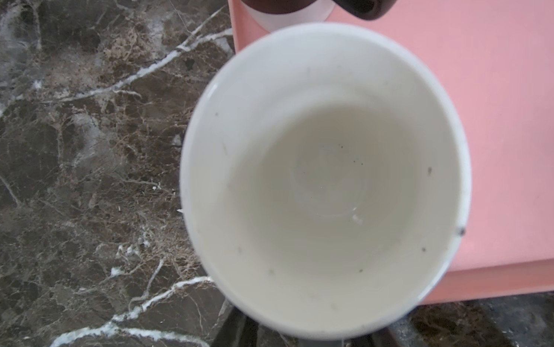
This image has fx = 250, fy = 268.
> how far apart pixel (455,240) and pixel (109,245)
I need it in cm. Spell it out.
twenty-three centimetres
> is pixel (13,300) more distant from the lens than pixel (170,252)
yes
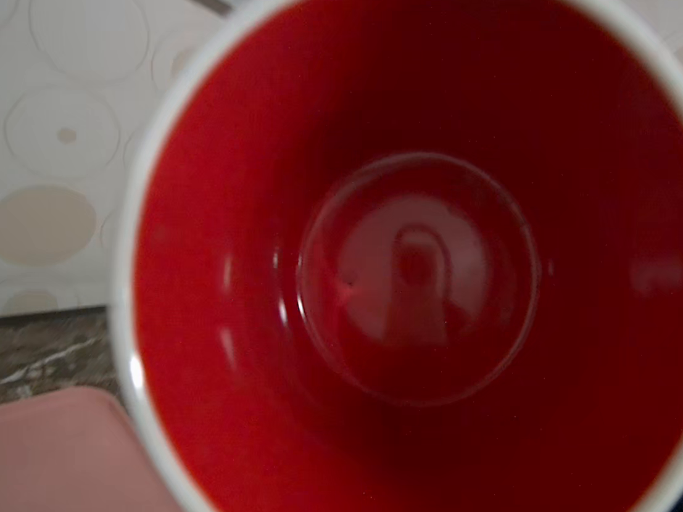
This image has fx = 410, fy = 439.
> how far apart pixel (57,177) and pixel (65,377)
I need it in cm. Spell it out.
twenty-one centimetres
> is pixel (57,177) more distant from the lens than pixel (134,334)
yes
